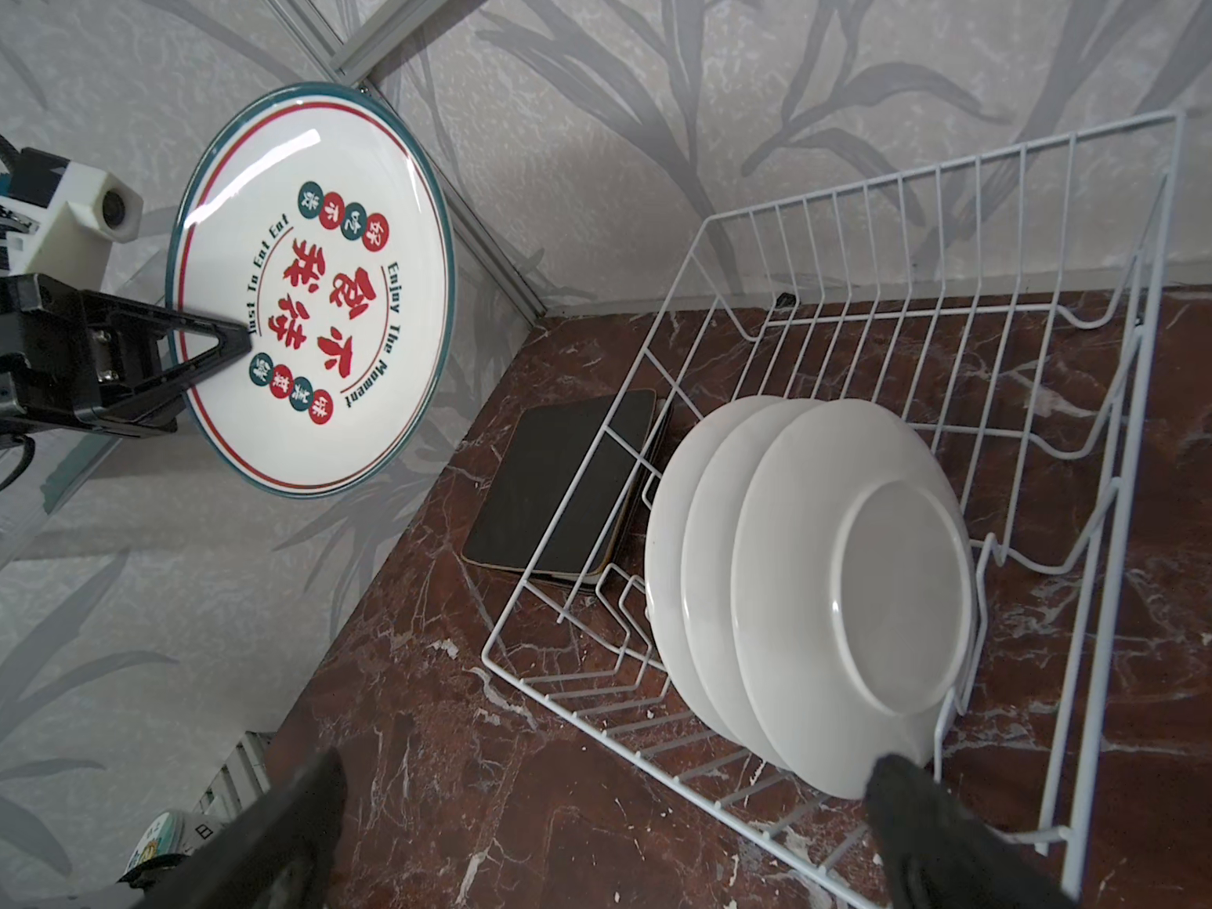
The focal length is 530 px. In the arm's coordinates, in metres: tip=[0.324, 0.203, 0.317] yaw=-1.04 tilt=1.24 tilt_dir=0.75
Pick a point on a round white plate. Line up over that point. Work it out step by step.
Round white plate: at (309, 284)
Spot straight below the gripper: (890, 900)
Gap right in the picture ≈ -0.165 m
Gap up in the picture ≈ 0.248 m
Picture right, in the arm's axes = (cos(yaw), sin(yaw)) = (cos(-1.04), sin(-1.04)) = (0.506, -0.862)
Picture up, in the arm's axes = (-sin(yaw), cos(yaw)) = (0.862, 0.506)
Move = gap right × picture right + gap up × picture up = -0.165 × (0.506, -0.862) + 0.248 × (0.862, 0.506) = (0.130, 0.268) m
New position = tip + move = (0.324, 0.203) + (0.130, 0.268) = (0.454, 0.471) m
Distance to move = √(0.130² + 0.268²) = 0.298 m
Lined up to begin with (within 0.02 m)? 0.298 ≥ 0.02, so no
